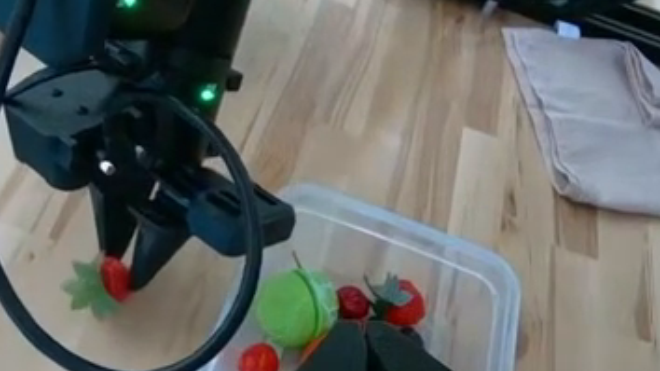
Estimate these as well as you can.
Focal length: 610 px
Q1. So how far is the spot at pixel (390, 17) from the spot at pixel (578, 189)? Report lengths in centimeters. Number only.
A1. 25.6

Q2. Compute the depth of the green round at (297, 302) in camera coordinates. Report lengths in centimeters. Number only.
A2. 38.3

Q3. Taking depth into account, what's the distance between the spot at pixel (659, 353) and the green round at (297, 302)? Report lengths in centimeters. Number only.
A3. 29.2

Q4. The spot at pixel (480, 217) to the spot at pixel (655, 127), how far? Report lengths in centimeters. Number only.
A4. 25.7

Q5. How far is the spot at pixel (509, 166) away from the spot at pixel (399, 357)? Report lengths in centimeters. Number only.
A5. 48.7

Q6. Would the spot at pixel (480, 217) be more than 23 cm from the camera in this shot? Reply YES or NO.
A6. YES.

